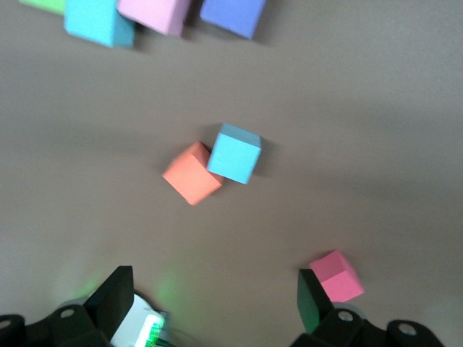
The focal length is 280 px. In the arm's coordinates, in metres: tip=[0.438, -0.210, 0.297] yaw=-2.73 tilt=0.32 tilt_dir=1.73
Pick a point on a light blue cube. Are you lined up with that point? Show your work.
Light blue cube: pixel (235, 153)
Going straight down, the gripper lands at: (239, 153)
Offset right in the picture ≈ -0.007 m
Offset up in the picture ≈ 0.000 m
Picture right, in the arm's axes = (cos(yaw), sin(yaw)) = (cos(-2.73), sin(-2.73)) = (-0.916, -0.400)
Picture up, in the arm's axes = (-sin(yaw), cos(yaw)) = (0.400, -0.916)
Move = offset right * picture right + offset up * picture up = -0.007 * (-0.916, -0.400) + 0.000 * (0.400, -0.916) = (0.006, 0.003) m
New position = tip + move = (0.438, -0.210) + (0.006, 0.003) = (0.444, -0.207) m
Length of the move = sqrt(0.006^2 + 0.003^2) = 0.007 m
Lined up (within 0.02 m)? 0.007 < 0.02, so yes
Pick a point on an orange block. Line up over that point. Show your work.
Orange block: pixel (187, 173)
Going straight down, the gripper lands at: (239, 153)
Offset right in the picture ≈ -0.077 m
Offset up in the picture ≈ -0.032 m
Picture right, in the arm's axes = (cos(yaw), sin(yaw)) = (cos(-2.73), sin(-2.73)) = (-0.916, -0.400)
Picture up, in the arm's axes = (-sin(yaw), cos(yaw)) = (0.400, -0.916)
Move = offset right * picture right + offset up * picture up = -0.077 * (-0.916, -0.400) + (-0.032) * (0.400, -0.916) = (0.058, 0.060) m
New position = tip + move = (0.438, -0.210) + (0.058, 0.060) = (0.496, -0.150) m
Length of the move = sqrt(0.058^2 + 0.060^2) = 0.083 m
Lined up before the move (within 0.02 m)? 0.083 >= 0.02, so no
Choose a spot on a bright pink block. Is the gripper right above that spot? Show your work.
Bright pink block: pixel (336, 275)
Going straight down, the gripper lands at: (239, 153)
Offset right in the picture ≈ 0.158 m
Offset up in the picture ≈ -0.214 m
Picture right, in the arm's axes = (cos(yaw), sin(yaw)) = (cos(-2.73), sin(-2.73)) = (-0.916, -0.400)
Picture up, in the arm's axes = (-sin(yaw), cos(yaw)) = (0.400, -0.916)
Move = offset right * picture right + offset up * picture up = 0.158 * (-0.916, -0.400) + (-0.214) * (0.400, -0.916) = (-0.230, 0.133) m
New position = tip + move = (0.438, -0.210) + (-0.230, 0.133) = (0.208, -0.077) m
Length of the move = sqrt((-0.230)^2 + 0.133^2) = 0.266 m
Lined up (within 0.02 m)? 0.266 >= 0.02, so no
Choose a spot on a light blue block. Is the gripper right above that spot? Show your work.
Light blue block: pixel (95, 21)
Going straight down, the gripper lands at: (239, 153)
Offset right in the picture ≈ -0.171 m
Offset up in the picture ≈ 0.168 m
Picture right, in the arm's axes = (cos(yaw), sin(yaw)) = (cos(-2.73), sin(-2.73)) = (-0.916, -0.400)
Picture up, in the arm's axes = (-sin(yaw), cos(yaw)) = (0.400, -0.916)
Move = offset right * picture right + offset up * picture up = -0.171 * (-0.916, -0.400) + 0.168 * (0.400, -0.916) = (0.224, -0.085) m
New position = tip + move = (0.438, -0.210) + (0.224, -0.085) = (0.662, -0.295) m
Length of the move = sqrt(0.224^2 + (-0.085)^2) = 0.240 m
Lined up (within 0.02 m)? 0.240 >= 0.02, so no
